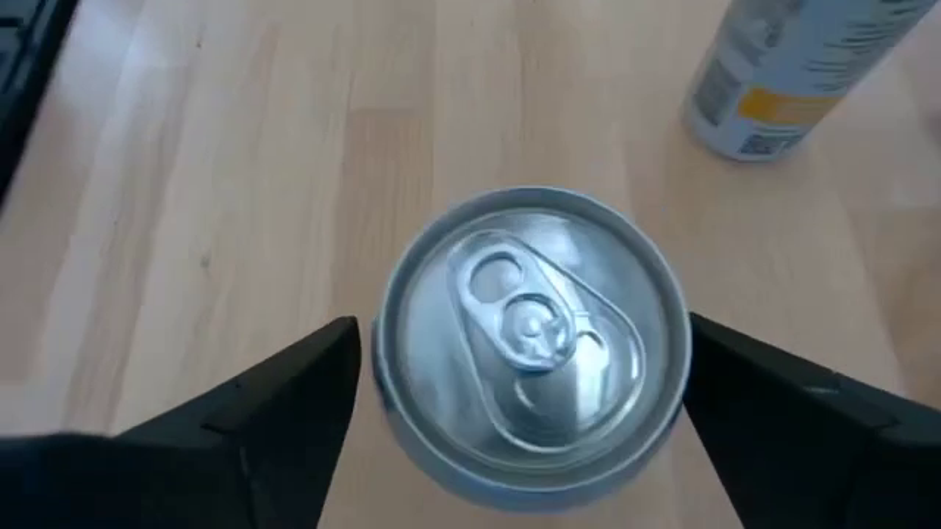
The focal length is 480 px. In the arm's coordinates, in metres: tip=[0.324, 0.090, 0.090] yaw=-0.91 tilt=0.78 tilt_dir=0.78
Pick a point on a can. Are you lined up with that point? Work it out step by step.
Can: at (531, 331)
Going straight down, the gripper lands at: (513, 342)
Error right in the image ≈ 0.003 m
Error up in the image ≈ -0.004 m
Image right, in the arm's axes = (cos(yaw), sin(yaw)) = (cos(-0.91), sin(-0.91)) = (0.614, -0.790)
Image up, in the arm's axes = (-sin(yaw), cos(yaw)) = (0.790, 0.614)
Move = error right × image right + error up × image up = 0.003 × (0.614, -0.790) + (-0.004) × (0.790, 0.614) = (-0.001, -0.005) m
New position = tip + move = (0.324, 0.090) + (-0.001, -0.005) = (0.323, 0.085) m
Length of the move = √((-0.001)² + (-0.005)²) = 0.005 m
Lined up (within 0.02 m)? 0.005 < 0.02, so yes
